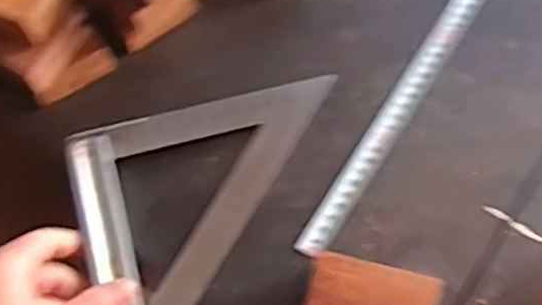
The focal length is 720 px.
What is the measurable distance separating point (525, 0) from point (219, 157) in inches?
10.29

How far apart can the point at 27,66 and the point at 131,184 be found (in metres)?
0.105

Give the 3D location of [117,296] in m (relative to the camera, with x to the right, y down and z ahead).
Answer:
(-0.095, 0.089, 0.446)

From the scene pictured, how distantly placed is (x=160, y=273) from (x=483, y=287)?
215 millimetres

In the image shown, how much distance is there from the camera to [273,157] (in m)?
0.511

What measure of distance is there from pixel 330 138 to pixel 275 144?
3.9 cm

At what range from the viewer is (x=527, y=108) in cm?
51.6

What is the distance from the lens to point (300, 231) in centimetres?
48.8

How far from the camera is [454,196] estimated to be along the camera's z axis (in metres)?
0.493

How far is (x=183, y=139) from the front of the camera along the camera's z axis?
0.516 m

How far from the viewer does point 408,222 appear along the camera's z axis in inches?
19.16

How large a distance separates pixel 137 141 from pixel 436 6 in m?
0.250

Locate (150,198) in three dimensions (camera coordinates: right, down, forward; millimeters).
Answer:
(-84, 32, 506)

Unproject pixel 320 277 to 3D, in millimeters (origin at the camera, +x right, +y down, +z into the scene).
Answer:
(30, 77, 440)

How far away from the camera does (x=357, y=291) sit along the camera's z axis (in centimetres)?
43.5

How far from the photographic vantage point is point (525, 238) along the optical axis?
18.79 inches

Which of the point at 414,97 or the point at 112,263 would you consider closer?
the point at 112,263

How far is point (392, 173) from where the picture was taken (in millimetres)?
498

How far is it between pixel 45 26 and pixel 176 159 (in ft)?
0.409
